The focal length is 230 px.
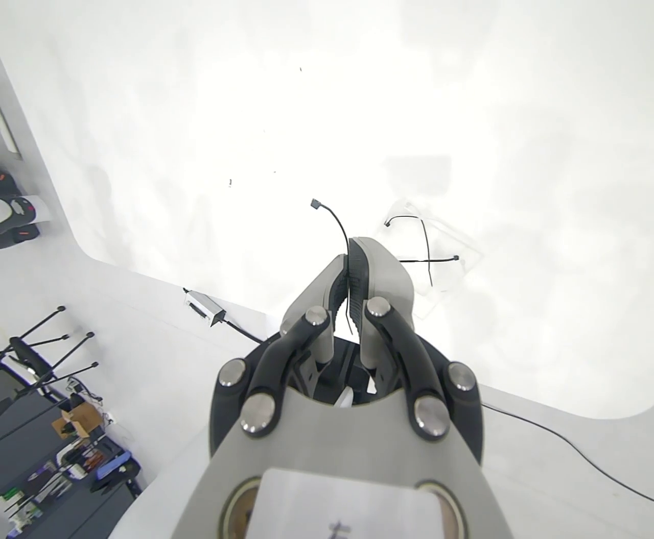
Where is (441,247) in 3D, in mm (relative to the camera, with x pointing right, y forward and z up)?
(104, 248, 5)

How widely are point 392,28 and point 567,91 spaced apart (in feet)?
0.487

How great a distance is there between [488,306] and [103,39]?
59.8cm

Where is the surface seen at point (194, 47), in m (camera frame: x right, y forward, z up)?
(-0.176, 0.263, 0.237)

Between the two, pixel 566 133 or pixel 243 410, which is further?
pixel 566 133

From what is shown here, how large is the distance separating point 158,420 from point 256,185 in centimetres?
353.7

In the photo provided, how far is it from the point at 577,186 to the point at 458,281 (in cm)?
12.8

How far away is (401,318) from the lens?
8.6 centimetres

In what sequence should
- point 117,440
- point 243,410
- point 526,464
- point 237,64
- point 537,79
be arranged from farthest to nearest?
1. point 117,440
2. point 526,464
3. point 237,64
4. point 537,79
5. point 243,410

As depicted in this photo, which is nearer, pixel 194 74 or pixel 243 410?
pixel 243 410

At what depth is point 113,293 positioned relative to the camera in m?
1.952

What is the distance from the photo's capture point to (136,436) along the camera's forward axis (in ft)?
9.537

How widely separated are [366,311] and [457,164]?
0.632 feet

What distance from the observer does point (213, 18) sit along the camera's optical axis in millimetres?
244

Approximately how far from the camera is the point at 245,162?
0.297 m

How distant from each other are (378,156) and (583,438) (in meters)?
1.511

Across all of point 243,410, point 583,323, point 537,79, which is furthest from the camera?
point 583,323

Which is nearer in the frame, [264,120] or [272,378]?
[272,378]

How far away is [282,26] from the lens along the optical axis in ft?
0.739

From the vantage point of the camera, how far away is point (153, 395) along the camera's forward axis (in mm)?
2366

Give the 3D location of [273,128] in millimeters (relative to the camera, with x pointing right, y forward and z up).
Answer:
(-86, 267, 145)

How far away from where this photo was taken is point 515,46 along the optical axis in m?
0.174

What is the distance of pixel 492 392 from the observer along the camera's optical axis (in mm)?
1043
